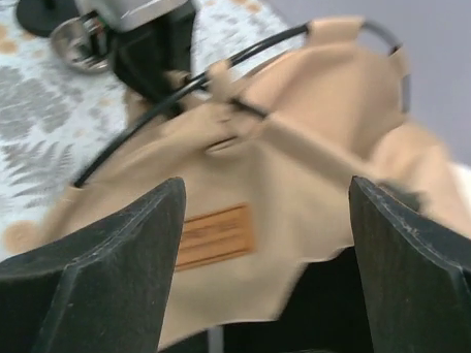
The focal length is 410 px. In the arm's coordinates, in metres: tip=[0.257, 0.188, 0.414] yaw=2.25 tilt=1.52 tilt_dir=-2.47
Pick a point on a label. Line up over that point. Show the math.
Label: at (214, 235)
Going straight down, the gripper lands at: (230, 273)
Gap right in the picture ≈ -0.011 m
Gap up in the picture ≈ 0.022 m
Picture right, in the arm's axes = (cos(yaw), sin(yaw)) = (cos(2.25), sin(2.25)) = (-0.628, 0.778)
Picture up, in the arm's axes = (-sin(yaw), cos(yaw)) = (-0.778, -0.628)
Move = gap right × picture right + gap up × picture up = -0.011 × (-0.628, 0.778) + 0.022 × (-0.778, -0.628) = (-0.010, -0.022) m
Target = tip + move = (0.257, 0.188) + (-0.010, -0.022) = (0.247, 0.166) m
Length of the move = √((-0.010)² + (-0.022)²) = 0.024 m
Lined up to begin with (within 0.02 m)? 0.024 ≥ 0.02, so no
